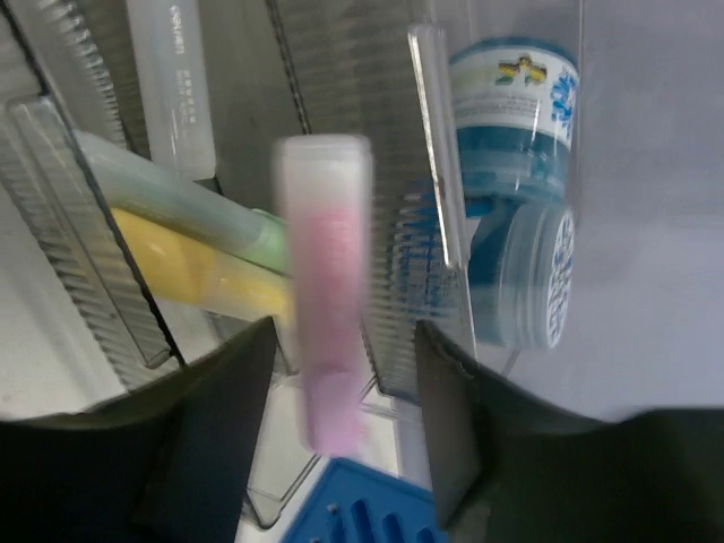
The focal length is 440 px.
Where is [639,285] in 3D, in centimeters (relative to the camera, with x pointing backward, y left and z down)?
(-30.9, -19.6, 0.5)

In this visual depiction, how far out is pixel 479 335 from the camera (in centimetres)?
19.3

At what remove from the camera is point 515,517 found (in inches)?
2.33

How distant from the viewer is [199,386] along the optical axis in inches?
3.41

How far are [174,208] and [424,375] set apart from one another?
0.318ft

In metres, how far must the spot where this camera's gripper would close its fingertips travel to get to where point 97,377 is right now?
0.13

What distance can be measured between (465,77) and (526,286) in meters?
0.10

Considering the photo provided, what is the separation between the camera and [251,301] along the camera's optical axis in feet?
0.60

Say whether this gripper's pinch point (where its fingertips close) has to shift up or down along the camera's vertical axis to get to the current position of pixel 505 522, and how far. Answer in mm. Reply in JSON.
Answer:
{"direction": "down", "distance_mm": 18}

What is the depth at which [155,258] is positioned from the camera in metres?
0.14

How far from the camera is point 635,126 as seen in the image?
0.27 meters

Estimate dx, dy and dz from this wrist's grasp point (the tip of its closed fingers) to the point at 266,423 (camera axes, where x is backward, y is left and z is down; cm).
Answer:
(-15.7, 6.0, 8.4)

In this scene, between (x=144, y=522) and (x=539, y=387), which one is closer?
(x=144, y=522)

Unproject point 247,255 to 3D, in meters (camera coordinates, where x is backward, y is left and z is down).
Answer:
(-0.174, 0.045, -0.009)

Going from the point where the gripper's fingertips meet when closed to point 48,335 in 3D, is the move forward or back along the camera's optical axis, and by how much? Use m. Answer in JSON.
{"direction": "forward", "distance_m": 0.036}

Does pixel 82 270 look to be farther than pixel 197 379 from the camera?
Yes

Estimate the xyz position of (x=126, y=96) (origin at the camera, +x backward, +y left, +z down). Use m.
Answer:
(-0.201, 0.108, -0.083)

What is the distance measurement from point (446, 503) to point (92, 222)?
0.342 ft

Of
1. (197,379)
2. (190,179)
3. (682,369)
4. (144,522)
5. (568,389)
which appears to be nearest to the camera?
(144,522)

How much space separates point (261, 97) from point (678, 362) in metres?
0.33

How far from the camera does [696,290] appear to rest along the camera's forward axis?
0.29m

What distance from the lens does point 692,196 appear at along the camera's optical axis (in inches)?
10.71

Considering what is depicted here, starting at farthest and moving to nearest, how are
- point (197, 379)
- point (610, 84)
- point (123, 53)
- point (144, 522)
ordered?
point (610, 84), point (123, 53), point (197, 379), point (144, 522)

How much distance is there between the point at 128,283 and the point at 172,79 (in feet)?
0.23

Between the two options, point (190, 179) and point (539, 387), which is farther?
point (539, 387)

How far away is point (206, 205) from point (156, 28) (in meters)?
0.06

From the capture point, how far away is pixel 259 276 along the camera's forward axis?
182 mm
